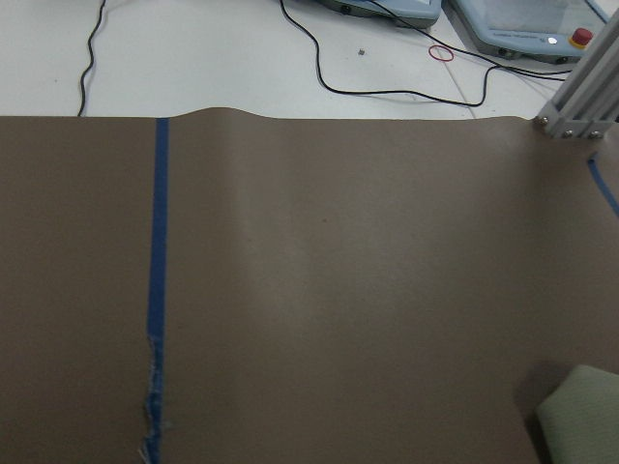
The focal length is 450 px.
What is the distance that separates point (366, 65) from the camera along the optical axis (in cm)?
66.2

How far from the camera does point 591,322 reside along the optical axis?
331 mm

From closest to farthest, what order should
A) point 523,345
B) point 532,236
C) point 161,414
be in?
point 161,414 → point 523,345 → point 532,236

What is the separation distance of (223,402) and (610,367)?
0.264 metres

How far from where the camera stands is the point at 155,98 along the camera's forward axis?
1.791 ft

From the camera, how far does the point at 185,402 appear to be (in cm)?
25.3

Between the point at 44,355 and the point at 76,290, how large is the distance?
0.042 meters

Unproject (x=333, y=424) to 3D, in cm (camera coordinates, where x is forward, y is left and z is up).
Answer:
(25.9, -1.3, -11.0)

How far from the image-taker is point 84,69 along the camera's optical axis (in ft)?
1.818

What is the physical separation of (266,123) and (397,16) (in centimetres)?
44.2

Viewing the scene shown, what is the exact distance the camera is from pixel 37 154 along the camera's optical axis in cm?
33.6

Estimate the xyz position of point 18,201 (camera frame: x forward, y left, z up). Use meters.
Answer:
(0.309, 0.201, 0.023)

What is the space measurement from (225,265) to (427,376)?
0.150m

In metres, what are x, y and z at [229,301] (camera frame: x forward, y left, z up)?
(0.293, 0.052, -0.043)

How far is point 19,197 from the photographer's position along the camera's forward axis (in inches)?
12.27

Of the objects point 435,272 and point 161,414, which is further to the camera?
point 435,272

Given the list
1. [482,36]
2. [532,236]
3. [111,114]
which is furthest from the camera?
[482,36]

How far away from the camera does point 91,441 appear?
0.234m

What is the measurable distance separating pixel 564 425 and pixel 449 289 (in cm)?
10.9

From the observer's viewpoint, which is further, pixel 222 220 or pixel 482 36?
pixel 482 36

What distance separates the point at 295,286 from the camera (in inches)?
12.09

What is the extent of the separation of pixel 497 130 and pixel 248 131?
0.246 metres
